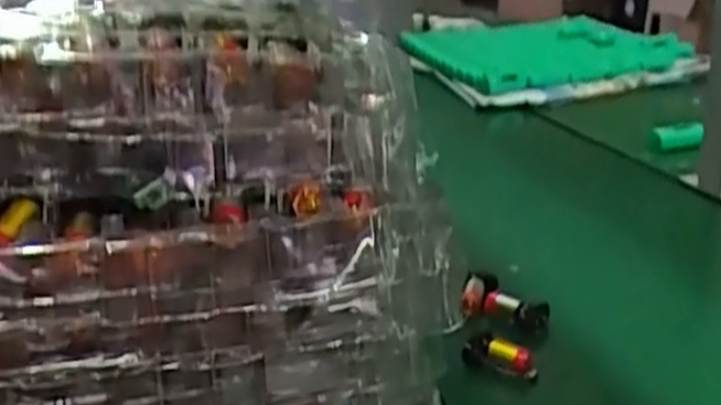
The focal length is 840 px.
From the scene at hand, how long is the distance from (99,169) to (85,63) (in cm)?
4.6

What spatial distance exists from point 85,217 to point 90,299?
4.3 centimetres

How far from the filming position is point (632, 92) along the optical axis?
1257 mm

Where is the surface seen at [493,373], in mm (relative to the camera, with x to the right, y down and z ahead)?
(95, 122, 599)

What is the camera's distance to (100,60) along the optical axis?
0.281 meters

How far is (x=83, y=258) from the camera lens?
0.913 ft

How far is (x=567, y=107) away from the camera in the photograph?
1.231 m

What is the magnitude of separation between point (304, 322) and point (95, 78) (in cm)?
12.1

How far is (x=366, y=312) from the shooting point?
332 mm

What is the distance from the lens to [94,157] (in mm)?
297

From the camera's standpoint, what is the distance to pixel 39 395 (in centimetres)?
32.4

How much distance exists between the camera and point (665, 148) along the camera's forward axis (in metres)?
1.031

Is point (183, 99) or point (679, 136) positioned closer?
point (183, 99)

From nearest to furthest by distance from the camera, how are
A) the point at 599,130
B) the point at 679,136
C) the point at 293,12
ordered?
the point at 293,12 → the point at 679,136 → the point at 599,130

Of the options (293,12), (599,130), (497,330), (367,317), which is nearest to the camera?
(367,317)

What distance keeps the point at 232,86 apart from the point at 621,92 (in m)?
1.052

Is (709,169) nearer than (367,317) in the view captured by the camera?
No

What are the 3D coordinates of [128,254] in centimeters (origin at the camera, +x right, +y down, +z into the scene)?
(-7.8, 1.7, 28.1)

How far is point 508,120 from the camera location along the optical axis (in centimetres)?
120.8

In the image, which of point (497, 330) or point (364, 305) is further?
point (497, 330)

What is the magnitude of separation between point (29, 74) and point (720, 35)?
0.746 m

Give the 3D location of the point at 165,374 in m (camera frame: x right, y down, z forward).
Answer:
(-0.076, 0.067, 0.327)

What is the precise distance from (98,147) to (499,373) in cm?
39.0
